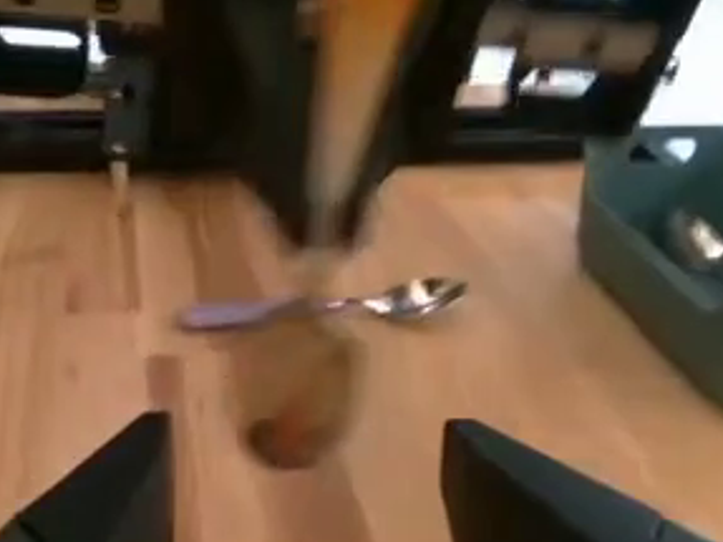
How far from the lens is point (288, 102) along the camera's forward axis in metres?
0.158

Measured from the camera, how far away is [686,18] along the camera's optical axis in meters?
0.217

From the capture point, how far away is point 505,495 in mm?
87

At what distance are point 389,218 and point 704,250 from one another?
0.668 ft

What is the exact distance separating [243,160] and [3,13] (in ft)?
0.240

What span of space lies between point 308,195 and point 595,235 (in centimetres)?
40.5

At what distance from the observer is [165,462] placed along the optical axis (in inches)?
3.43

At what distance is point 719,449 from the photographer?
41.7 cm

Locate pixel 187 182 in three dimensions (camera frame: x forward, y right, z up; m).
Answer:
(0.592, -0.129, 0.065)

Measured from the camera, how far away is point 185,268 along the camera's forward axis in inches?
19.50

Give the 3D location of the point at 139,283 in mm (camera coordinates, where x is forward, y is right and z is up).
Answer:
(473, -133, -7)

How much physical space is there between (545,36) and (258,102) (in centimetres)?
8.7

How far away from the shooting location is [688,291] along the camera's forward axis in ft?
1.458

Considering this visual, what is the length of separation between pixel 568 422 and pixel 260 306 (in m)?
0.177

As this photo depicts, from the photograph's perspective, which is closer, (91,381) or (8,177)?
(91,381)

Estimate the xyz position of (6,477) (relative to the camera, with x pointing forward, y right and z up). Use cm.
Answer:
(33.3, -15.4, -9.0)

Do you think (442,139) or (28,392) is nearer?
(442,139)

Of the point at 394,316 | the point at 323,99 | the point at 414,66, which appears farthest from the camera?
the point at 394,316

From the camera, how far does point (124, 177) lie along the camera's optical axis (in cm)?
57.4

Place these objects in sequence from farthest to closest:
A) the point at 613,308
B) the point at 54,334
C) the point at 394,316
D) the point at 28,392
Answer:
the point at 613,308 > the point at 394,316 > the point at 54,334 > the point at 28,392

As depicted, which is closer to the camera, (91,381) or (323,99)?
(323,99)

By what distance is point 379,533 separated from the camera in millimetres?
340

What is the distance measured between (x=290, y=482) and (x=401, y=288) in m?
0.171
